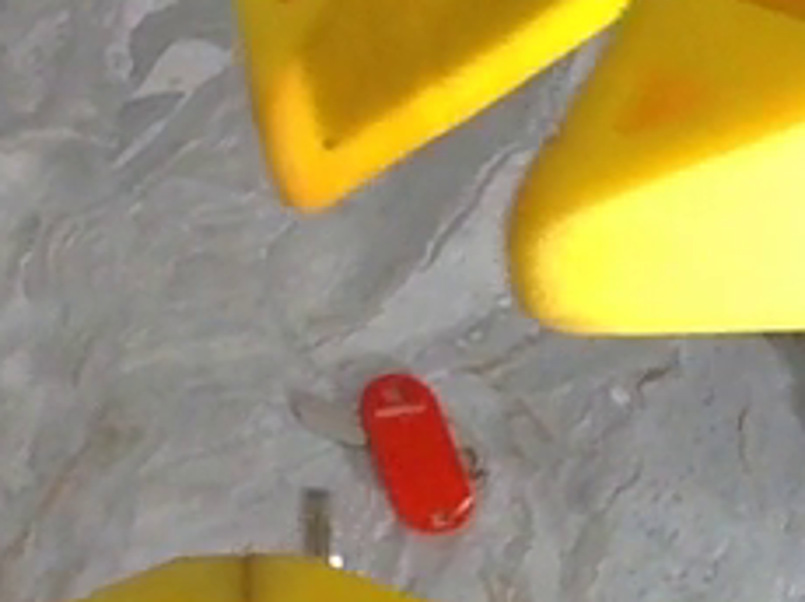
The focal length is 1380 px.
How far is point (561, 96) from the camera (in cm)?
45.6
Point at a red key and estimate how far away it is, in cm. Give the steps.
Position in the image: (407, 435)
Endpoints: (383, 376), (447, 531)
Span in the image = sqrt((447 - 383)^2 + (531 - 376)^2) = 168 px
Real span ≈ 4.6 cm
Distance from the camera = focal length * real span / span in the image = 1380 * 4.6 / 168 = 37.8 cm
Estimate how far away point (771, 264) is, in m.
0.098
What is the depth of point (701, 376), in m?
0.391
